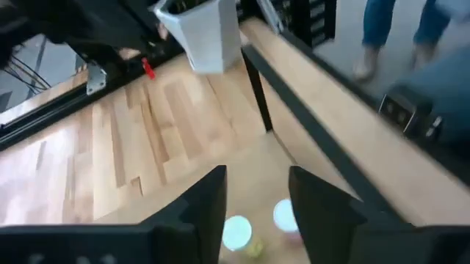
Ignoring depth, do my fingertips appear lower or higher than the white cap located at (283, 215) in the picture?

Higher

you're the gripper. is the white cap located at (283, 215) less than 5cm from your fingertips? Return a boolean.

False

